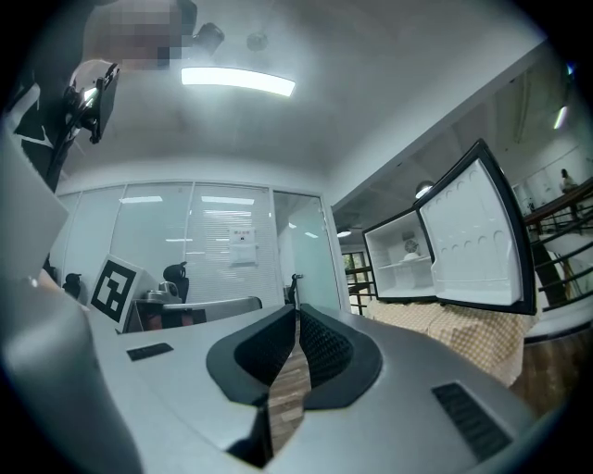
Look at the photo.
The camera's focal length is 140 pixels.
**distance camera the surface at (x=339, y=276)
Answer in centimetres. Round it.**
Around 207 cm.

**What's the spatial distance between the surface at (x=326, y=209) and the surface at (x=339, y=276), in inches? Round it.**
Around 45 in.

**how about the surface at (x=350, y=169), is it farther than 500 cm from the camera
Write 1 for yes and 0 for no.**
0

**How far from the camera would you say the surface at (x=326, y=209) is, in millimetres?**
Around 2397 mm.

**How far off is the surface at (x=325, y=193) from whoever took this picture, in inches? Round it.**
Around 99 in.

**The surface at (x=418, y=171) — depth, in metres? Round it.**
Around 2.49 m.

